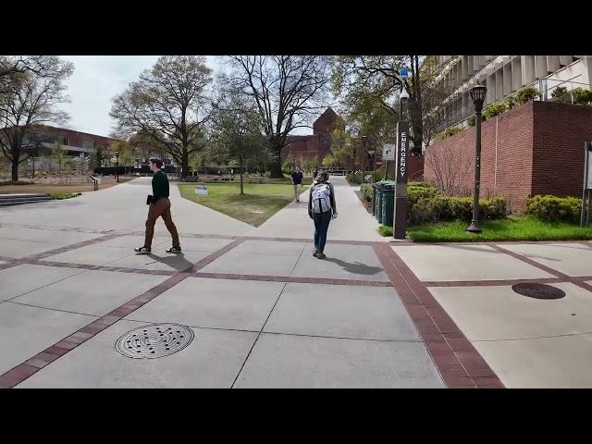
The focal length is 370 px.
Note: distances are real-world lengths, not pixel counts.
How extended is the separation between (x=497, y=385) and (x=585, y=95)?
45.9 ft

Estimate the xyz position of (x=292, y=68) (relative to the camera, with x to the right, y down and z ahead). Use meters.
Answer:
(-0.43, -20.48, 48.84)

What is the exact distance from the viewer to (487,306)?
15.4ft

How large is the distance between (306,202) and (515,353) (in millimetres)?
16623

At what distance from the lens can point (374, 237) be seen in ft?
32.3

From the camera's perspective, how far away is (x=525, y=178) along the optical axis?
11.5 meters

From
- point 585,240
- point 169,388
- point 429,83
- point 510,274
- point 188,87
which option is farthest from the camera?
point 188,87

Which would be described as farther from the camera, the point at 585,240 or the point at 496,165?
the point at 496,165

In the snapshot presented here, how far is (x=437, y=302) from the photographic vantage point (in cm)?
490

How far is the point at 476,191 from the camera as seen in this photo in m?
9.73

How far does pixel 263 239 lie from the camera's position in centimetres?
945

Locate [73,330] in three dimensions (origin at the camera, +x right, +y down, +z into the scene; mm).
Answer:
(-2407, 1176, 3951)

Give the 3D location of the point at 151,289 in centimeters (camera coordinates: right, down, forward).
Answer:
(-211, 99, 532)

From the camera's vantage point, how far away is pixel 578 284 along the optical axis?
220 inches

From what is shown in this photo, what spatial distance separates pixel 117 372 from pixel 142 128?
5004 cm

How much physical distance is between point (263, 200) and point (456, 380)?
1739 centimetres

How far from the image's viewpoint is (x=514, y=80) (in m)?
28.8

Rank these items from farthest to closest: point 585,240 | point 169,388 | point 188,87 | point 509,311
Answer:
point 188,87, point 585,240, point 509,311, point 169,388

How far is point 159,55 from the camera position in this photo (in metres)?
3.35

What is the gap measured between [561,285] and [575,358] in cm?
268

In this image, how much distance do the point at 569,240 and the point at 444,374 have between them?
8127 mm

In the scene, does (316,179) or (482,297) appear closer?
(482,297)

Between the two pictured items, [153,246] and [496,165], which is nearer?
[153,246]
